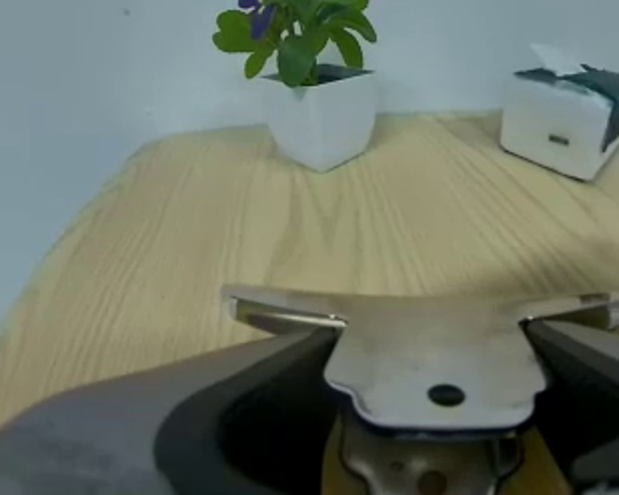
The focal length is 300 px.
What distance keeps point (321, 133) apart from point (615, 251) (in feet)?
0.67

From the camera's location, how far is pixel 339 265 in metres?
0.15

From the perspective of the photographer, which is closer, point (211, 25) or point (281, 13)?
point (281, 13)

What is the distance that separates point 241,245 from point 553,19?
393mm

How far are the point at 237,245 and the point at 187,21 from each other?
0.784 feet

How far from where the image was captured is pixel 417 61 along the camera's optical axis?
0.850 ft

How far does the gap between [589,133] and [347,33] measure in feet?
0.62

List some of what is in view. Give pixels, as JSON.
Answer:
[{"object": "bracket", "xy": [435, 355]}]

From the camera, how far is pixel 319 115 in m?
0.19

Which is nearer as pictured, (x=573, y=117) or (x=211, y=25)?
(x=573, y=117)

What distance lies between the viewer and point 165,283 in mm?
161

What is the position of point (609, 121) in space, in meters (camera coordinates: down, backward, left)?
(-0.076, -0.121, -0.195)

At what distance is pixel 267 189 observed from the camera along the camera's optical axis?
0.21m

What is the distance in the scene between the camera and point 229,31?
0.632 feet

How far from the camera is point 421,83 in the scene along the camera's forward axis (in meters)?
0.27

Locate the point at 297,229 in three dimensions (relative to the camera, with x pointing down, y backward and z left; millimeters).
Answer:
(-10, -175, 7)

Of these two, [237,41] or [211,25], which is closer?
[237,41]

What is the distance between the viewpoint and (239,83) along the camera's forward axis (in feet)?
0.95
